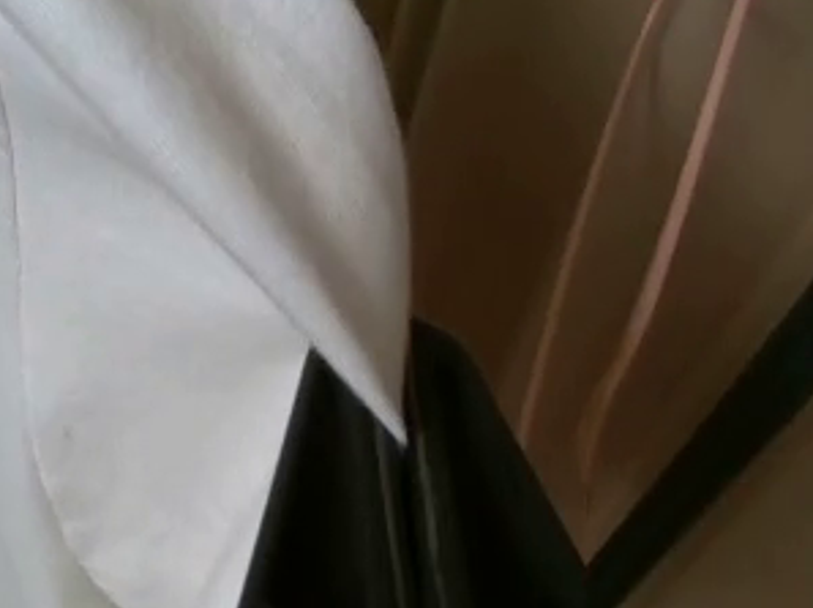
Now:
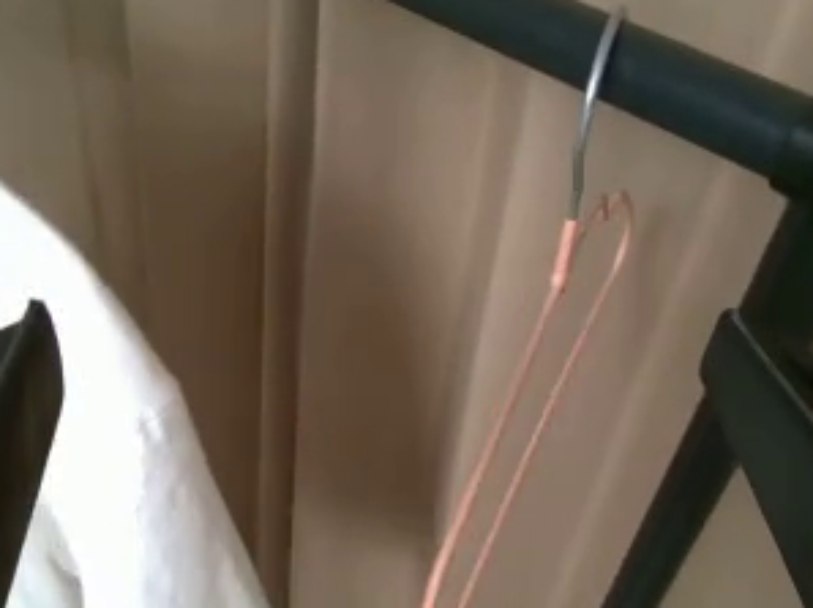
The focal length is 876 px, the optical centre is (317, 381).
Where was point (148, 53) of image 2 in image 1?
out of view
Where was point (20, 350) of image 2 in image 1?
on the gripper
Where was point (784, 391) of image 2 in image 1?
on the gripper
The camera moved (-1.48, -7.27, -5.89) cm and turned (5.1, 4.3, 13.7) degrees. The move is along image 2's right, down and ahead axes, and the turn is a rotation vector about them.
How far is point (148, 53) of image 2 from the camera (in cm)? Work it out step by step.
In image 1: out of view, so can't triangulate
Estimated depth ≈ 73.6 cm
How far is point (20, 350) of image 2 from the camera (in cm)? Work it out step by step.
In image 1: it moves with the camera, so can't triangulate
Estimated depth ≈ 13.8 cm
